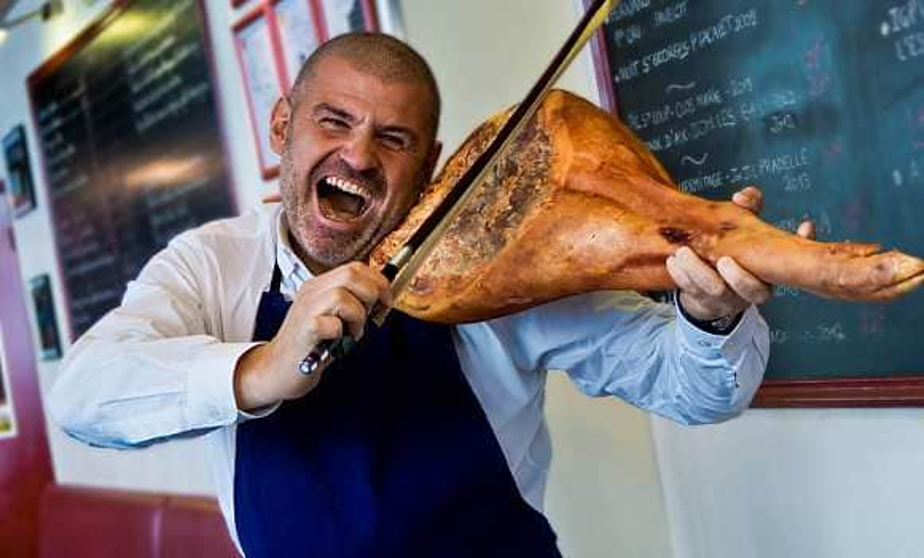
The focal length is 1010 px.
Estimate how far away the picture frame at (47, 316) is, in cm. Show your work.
Endpoints: (38, 275), (53, 359)
Real size ≈ 33.0 cm
Size in pixels = √((53 − 38)² + (359 − 275)²) = 85 px
Distance = focal length × real size ÷ size in pixels = 1010 × 33.0 ÷ 85 = 392.1 cm
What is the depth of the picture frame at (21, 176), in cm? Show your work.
Endpoints: (11, 128), (26, 213)
Real size ≈ 33.6 cm
Size in pixels = √((26 − 11)² + (213 − 128)²) = 86 px
Distance = focal length × real size ÷ size in pixels = 1010 × 33.6 ÷ 86 = 394.6 cm
